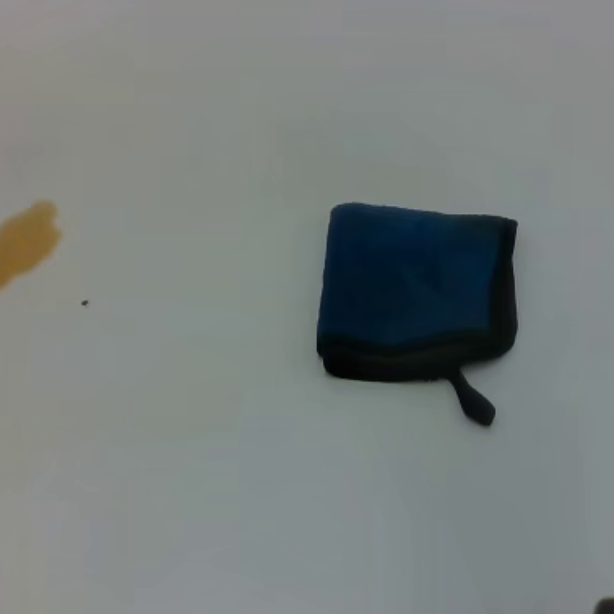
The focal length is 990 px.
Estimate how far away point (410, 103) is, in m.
0.687
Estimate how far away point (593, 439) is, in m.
0.544
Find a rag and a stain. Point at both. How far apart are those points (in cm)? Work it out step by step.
Rag: pixel (411, 285), depth ~ 58.4 cm
Stain: pixel (12, 246), depth ~ 63.0 cm
Gap across the image ~ 25.1 cm
Depth gap = 63.0 - 58.4 = 4.6 cm
Distance = sqrt(gap across the image**2 + depth gap**2) = sqrt(25.1**2 + 4.6**2) = 25.5 cm
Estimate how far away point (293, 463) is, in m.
0.541
